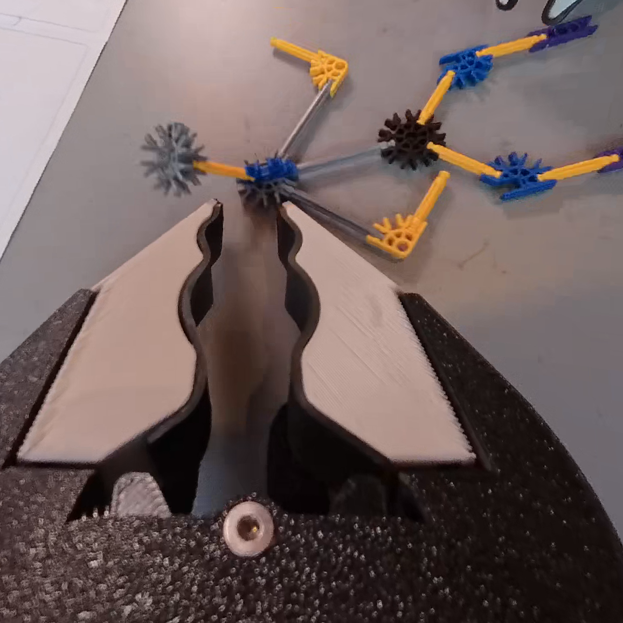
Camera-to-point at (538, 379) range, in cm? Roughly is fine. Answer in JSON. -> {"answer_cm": 15}
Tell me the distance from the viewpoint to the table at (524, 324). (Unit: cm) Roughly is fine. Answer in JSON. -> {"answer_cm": 15}
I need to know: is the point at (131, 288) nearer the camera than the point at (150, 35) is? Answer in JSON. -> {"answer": true}
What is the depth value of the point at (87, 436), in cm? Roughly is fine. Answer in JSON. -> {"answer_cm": 7}
